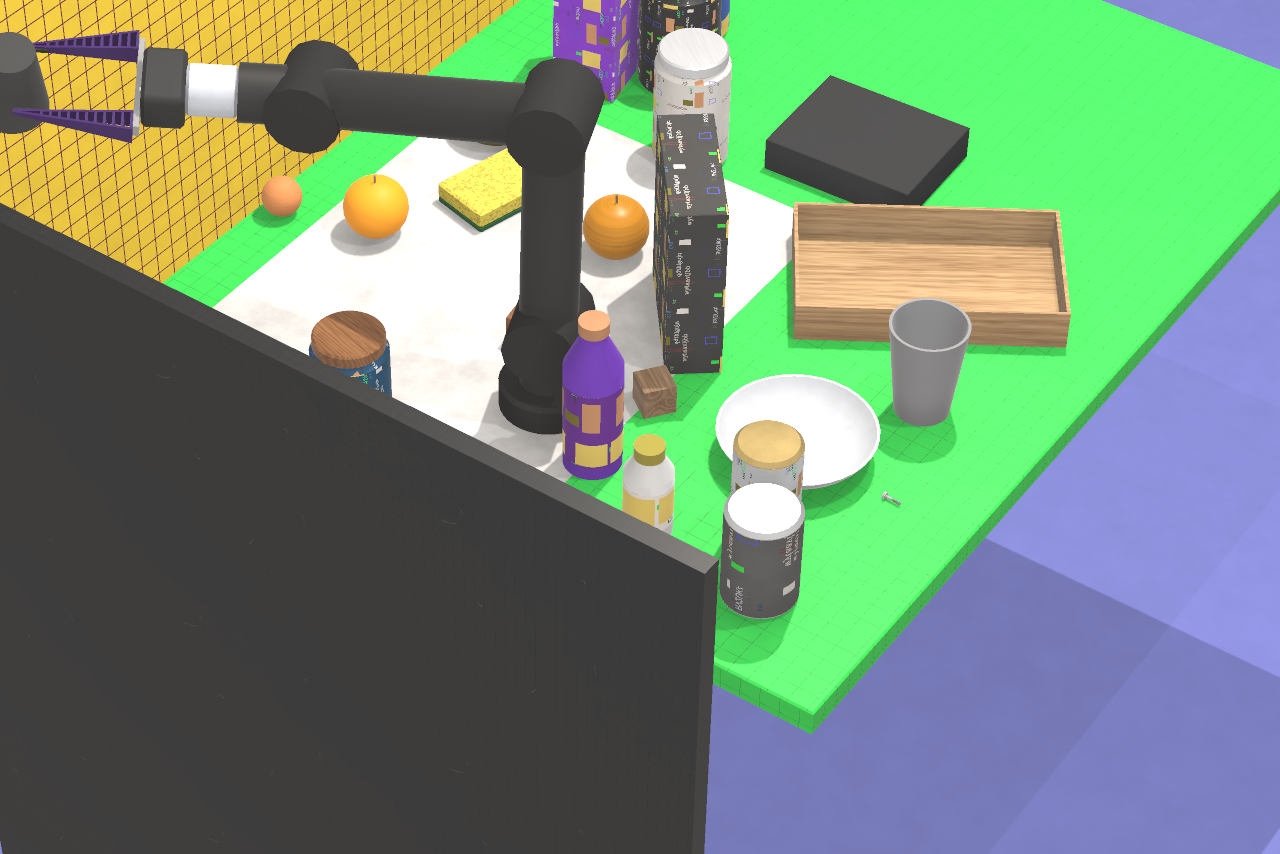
Question: If you measured straight from the block at (654, 391) to the sponge at (485, 191) with a ruler, what would you get?
Answer: 37 centimetres

Question: is the camera less than 500 centimetres away from the sponge at (485, 191)
Write 1 for yes and 0 for no.
Answer: 1

Question: 510 centimetres: is pixel (559, 668) farther than that from the camera? Write 1 for yes and 0 for no.
Answer: 0

Question: Distance of the tray at (929, 261) from camera < 100 centimetres? Write 1 for yes and 0 for no.
Answer: 0

